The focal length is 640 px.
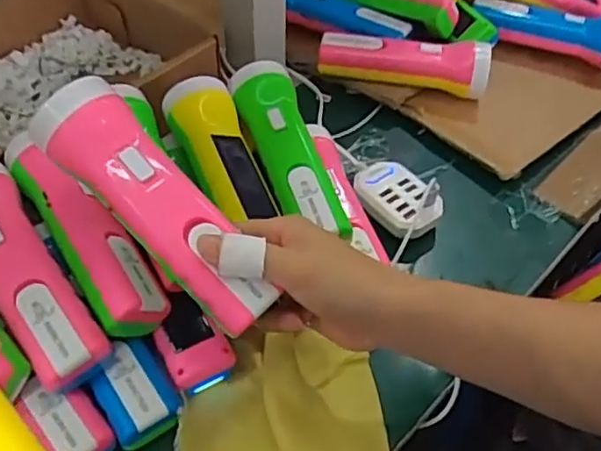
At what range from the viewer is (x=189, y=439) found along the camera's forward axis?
0.39 metres

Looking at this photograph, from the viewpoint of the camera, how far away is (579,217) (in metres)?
0.53

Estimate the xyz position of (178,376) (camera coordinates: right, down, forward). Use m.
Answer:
(-0.075, 0.094, 0.398)

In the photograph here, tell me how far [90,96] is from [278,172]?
0.15 meters

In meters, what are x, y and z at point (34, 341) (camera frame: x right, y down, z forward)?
(-0.152, 0.066, 0.369)

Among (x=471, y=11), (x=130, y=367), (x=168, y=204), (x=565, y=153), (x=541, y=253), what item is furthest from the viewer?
(x=471, y=11)

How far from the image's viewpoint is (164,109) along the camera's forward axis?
479 millimetres

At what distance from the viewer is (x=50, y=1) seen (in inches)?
25.06

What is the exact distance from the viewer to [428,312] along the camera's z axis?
1.164 feet

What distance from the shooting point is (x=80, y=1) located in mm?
639

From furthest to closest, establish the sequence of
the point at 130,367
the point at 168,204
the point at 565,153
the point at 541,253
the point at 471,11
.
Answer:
the point at 471,11, the point at 565,153, the point at 541,253, the point at 130,367, the point at 168,204

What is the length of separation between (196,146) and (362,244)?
0.14m

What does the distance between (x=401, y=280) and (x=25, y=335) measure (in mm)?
217

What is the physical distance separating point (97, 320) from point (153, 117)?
6.59 inches

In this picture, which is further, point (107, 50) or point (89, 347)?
point (107, 50)

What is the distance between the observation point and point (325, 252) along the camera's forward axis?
1.150ft

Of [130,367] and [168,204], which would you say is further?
[130,367]

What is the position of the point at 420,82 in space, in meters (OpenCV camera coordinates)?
(0.116, -0.138, 0.607)

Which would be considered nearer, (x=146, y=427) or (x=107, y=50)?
(x=146, y=427)

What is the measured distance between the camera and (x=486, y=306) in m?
0.37

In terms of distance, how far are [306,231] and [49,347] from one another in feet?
0.52

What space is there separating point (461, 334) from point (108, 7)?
485mm

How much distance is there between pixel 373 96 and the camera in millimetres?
614
